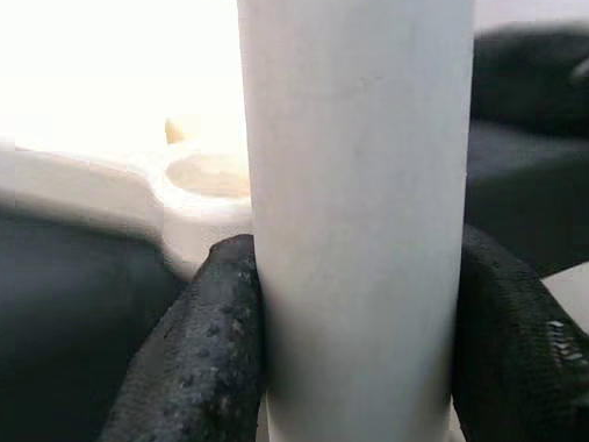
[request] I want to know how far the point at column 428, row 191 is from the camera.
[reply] 64 mm
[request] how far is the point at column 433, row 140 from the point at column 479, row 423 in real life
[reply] 40 mm
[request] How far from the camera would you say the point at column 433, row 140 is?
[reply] 62 mm
